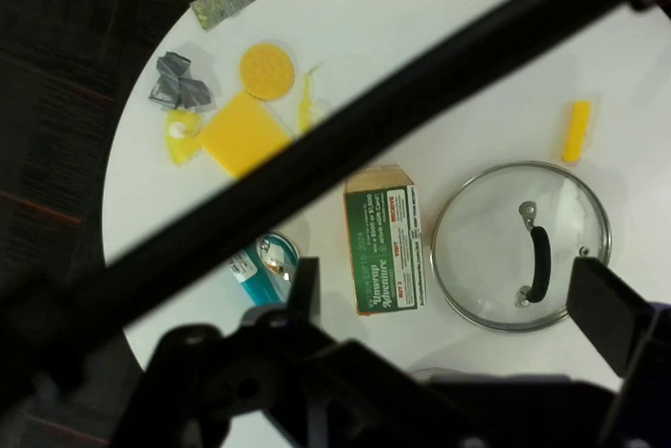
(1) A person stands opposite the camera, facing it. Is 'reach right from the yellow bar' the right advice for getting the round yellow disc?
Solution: yes
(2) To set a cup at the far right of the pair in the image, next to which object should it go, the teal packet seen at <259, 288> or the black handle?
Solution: the black handle
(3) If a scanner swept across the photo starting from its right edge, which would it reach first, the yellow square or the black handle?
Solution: the black handle
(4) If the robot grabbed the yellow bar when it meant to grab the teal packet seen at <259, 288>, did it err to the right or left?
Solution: right
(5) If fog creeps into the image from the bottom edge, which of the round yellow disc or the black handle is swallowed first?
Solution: the black handle
